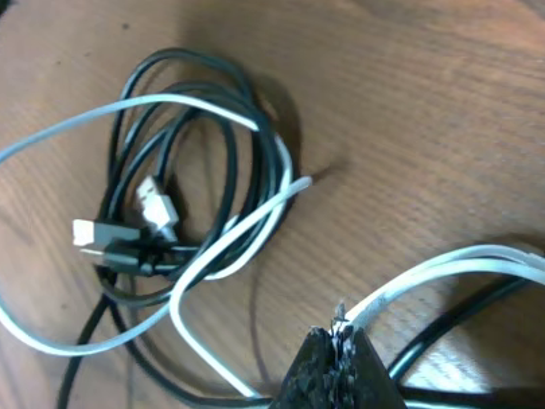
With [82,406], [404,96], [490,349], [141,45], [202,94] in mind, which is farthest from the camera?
[141,45]

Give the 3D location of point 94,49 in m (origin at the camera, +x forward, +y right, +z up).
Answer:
(0.282, -0.107, 0.095)

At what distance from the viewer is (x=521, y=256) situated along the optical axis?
4.13 inches

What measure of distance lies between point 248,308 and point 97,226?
0.08m

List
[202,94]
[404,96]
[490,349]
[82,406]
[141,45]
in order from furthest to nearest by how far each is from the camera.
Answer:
[141,45], [82,406], [202,94], [404,96], [490,349]

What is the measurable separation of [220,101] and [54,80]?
18.2cm

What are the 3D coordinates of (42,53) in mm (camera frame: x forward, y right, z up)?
(329, -160, 107)

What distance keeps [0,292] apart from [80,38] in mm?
172

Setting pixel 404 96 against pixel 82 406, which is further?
pixel 82 406

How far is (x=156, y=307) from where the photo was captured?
0.20 metres

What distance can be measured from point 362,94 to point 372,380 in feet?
0.35

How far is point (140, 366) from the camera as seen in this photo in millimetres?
193

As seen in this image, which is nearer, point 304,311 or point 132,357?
point 304,311

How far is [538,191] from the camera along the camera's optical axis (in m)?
0.11

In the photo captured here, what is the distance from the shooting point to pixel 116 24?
27.0cm

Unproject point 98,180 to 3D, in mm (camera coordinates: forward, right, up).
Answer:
(251, -93, 13)

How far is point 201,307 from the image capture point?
0.599ft

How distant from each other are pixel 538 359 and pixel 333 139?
0.09 metres

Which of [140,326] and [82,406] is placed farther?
[82,406]

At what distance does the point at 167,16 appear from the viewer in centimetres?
23.7

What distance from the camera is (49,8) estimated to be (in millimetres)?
337

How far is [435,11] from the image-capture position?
5.46 inches

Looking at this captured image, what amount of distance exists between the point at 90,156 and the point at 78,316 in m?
0.09
